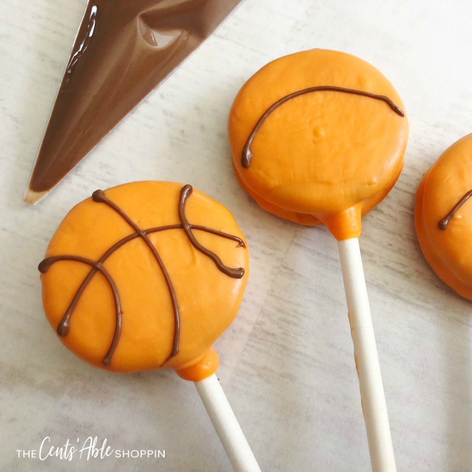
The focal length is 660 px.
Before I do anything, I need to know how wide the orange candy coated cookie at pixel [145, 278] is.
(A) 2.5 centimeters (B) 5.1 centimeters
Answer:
(B) 5.1 centimeters
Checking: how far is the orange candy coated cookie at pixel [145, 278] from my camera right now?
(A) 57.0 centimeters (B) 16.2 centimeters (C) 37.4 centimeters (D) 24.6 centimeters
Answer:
(B) 16.2 centimeters
